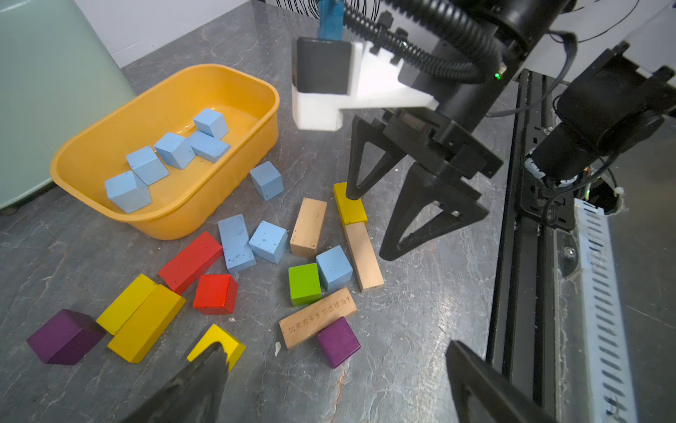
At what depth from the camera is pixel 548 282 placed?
0.921ft

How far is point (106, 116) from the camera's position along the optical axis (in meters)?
0.309

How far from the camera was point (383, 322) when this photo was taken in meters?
0.247

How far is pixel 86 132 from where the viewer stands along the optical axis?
0.268 meters

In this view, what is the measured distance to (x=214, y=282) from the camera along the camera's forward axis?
0.747 feet

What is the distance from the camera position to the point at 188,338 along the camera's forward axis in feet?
0.749

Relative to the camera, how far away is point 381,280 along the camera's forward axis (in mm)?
254

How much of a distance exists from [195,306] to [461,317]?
268 millimetres

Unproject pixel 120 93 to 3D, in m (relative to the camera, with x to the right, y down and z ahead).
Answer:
(-0.290, -0.151, 0.317)

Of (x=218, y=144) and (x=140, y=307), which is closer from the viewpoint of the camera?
(x=140, y=307)

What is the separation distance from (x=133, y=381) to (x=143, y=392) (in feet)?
0.046

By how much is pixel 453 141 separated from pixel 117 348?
0.312 metres

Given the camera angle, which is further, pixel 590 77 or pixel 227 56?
pixel 227 56

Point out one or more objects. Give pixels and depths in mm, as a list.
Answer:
- yellow tub (164, 227): 244 mm
- green cube (305, 284): 232 mm
- yellow brick (351, 213): 296 mm
- plain wooden brick (363, 256): 268 mm

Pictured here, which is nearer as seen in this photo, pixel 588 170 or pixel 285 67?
pixel 588 170

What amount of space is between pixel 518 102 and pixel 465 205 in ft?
1.574

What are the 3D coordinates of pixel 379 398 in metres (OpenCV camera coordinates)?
(0.039, 0.157, 0.214)

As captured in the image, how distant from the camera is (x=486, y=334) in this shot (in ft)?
0.810
